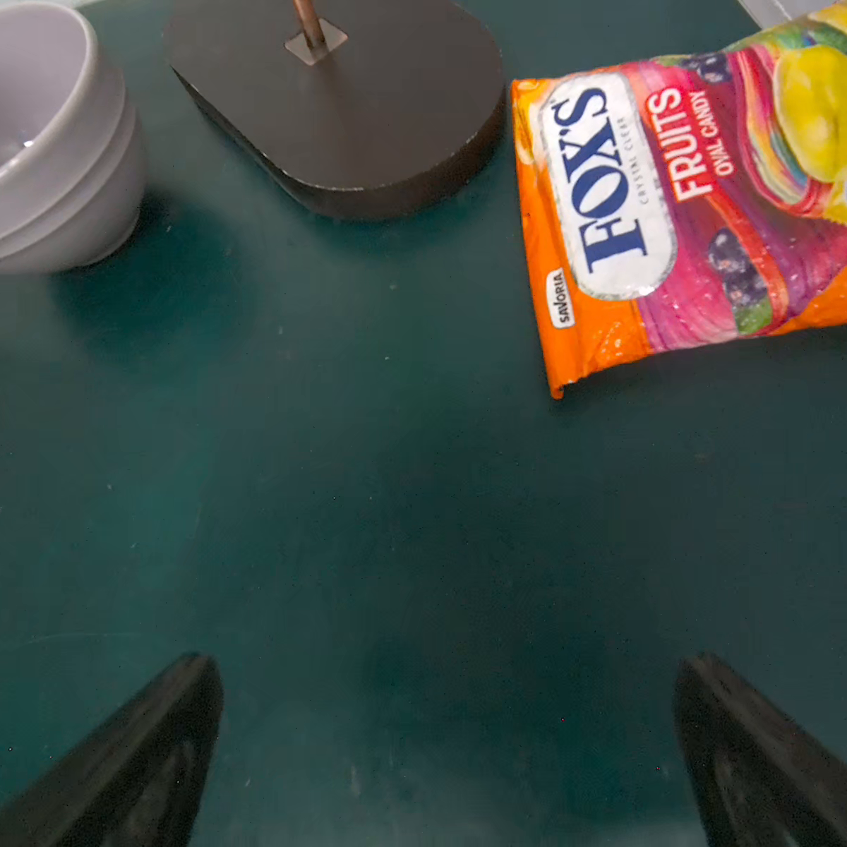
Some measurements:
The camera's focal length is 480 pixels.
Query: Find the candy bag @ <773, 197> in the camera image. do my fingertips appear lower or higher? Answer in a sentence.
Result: The fingertips are lower in the camera image.
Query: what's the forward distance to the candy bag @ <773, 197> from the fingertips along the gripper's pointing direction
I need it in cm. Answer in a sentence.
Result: The remaining forward travel before the fingers are even with the candy bag @ <773, 197> is 11.5 centimeters.
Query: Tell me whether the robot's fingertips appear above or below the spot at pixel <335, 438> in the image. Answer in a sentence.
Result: The robot's fingertips appear below the spot at pixel <335, 438> in the image.
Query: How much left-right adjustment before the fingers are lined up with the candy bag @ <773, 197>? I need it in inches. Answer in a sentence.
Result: Taken left-right from the claw, the candy bag @ <773, 197> is located 4.5 inches to the right.
